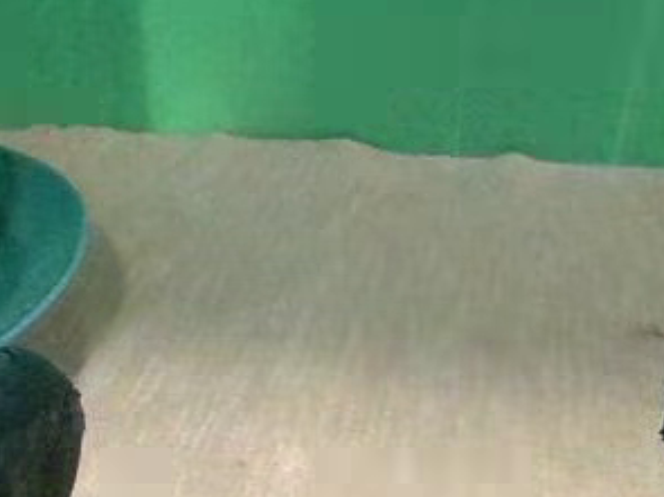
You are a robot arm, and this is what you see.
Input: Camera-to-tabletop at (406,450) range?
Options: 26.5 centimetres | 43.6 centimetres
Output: 26.5 centimetres
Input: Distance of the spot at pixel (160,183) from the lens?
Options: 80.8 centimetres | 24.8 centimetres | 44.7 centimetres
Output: 44.7 centimetres
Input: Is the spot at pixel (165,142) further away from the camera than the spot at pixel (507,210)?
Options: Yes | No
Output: Yes
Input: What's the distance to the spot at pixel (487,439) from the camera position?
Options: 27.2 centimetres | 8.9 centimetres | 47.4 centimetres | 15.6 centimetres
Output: 27.2 centimetres
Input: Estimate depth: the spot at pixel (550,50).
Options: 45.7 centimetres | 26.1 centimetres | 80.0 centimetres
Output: 45.7 centimetres
